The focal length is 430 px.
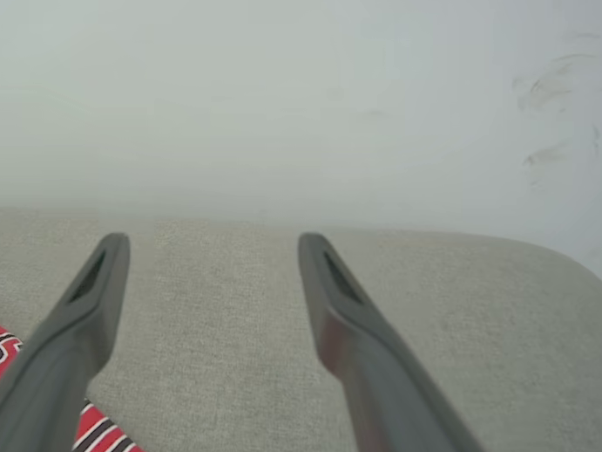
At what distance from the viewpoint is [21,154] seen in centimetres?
60.1

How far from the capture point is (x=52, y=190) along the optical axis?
0.64 m

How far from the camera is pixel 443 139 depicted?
593 millimetres

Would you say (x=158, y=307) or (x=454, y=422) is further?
(x=158, y=307)

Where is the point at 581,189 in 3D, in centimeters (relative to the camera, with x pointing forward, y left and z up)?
(62.9, -35.9, 4.8)

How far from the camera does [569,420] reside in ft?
0.99

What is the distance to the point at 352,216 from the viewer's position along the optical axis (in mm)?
654

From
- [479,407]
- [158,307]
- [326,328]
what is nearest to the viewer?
[326,328]

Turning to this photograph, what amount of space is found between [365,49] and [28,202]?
0.58 metres

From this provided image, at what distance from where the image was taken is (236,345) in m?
0.31

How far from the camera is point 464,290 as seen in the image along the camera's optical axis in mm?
400

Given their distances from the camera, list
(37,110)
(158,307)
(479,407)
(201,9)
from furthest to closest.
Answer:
(37,110) → (201,9) → (158,307) → (479,407)

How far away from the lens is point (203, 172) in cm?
61.7

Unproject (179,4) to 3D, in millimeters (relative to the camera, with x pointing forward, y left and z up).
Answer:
(497, 147, 273)

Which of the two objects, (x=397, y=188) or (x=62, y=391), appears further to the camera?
(x=397, y=188)

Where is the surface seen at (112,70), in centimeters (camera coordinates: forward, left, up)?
(53.6, 25.3, 21.4)

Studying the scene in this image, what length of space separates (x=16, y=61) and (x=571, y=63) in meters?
0.70

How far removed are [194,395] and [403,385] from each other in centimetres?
23.3

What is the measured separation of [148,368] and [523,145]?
20.96 inches

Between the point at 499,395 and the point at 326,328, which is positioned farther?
the point at 499,395

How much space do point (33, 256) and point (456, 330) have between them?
15.05 inches

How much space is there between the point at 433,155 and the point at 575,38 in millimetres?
190

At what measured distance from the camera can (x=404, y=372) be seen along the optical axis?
0.07 meters
